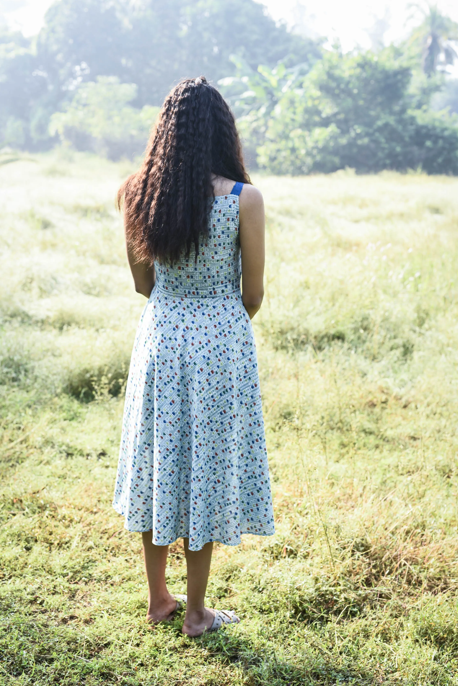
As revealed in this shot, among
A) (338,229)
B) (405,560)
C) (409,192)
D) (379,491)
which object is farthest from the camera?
(409,192)

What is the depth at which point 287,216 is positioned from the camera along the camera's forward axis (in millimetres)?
10467

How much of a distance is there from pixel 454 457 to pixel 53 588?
224cm

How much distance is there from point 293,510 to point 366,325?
9.03 ft

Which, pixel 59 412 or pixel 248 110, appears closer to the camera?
pixel 59 412

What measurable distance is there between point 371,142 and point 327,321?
836 inches

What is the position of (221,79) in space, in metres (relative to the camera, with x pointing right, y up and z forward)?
(-0.44, 15.03, 31.47)

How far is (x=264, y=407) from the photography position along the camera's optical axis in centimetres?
375

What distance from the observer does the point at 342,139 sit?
23.2 metres

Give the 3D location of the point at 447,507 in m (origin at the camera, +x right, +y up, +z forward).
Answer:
(1.09, -0.82, 2.75)

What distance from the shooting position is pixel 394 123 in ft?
76.5

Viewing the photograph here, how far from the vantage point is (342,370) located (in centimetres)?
436

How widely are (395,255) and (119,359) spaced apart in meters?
4.39

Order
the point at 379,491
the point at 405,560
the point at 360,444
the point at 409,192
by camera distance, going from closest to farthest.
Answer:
the point at 405,560 → the point at 379,491 → the point at 360,444 → the point at 409,192

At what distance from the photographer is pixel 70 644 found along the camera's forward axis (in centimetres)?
197

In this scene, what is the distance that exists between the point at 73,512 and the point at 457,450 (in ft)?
7.17

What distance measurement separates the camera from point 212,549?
2.00 metres

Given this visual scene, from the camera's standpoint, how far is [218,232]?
1.75 m

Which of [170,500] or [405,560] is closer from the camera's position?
[170,500]

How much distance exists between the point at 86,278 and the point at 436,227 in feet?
19.1

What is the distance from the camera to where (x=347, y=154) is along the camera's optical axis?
78.5 feet

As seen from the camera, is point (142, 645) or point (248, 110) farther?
point (248, 110)

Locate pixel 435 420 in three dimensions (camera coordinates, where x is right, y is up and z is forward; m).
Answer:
(1.35, -0.51, 3.61)
